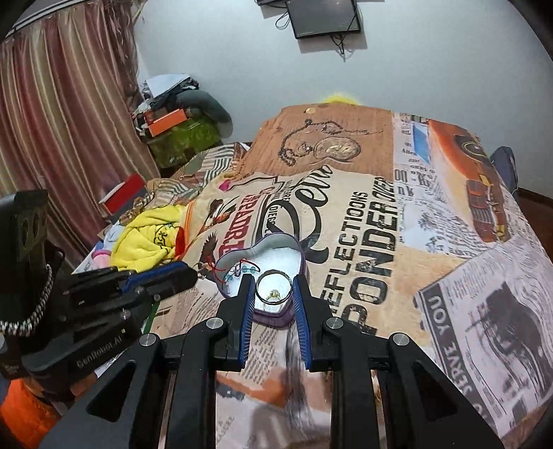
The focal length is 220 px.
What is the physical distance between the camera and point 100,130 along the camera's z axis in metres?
1.22

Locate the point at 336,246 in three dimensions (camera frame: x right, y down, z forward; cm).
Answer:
(7.2, 2.6, 25.5)

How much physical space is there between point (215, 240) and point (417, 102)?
4.489 ft

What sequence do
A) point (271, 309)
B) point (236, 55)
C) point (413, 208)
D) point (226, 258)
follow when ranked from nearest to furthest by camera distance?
1. point (271, 309)
2. point (226, 258)
3. point (413, 208)
4. point (236, 55)

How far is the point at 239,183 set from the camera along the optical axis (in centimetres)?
55.0

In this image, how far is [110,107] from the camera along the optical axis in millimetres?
1229

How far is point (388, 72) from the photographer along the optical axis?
3.037 feet

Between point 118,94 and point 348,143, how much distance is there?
1.90 m

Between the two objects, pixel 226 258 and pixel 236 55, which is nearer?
pixel 226 258

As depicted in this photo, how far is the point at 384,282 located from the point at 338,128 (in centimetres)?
54.1

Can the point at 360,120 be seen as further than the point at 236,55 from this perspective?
No

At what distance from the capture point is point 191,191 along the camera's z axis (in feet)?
2.89

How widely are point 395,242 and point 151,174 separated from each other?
193.1 centimetres

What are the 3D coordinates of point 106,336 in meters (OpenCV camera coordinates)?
(-0.085, 0.056, 0.074)

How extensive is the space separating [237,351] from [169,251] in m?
0.47

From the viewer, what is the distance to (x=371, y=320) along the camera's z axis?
19.0 cm

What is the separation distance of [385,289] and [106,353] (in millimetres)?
240

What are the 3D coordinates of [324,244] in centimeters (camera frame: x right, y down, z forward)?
(5.8, 2.4, 26.3)

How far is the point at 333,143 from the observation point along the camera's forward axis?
579 mm

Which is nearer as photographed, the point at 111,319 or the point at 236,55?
the point at 111,319

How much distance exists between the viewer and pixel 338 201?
303mm

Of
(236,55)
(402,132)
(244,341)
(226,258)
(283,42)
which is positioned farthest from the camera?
(236,55)

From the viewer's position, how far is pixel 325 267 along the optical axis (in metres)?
0.24
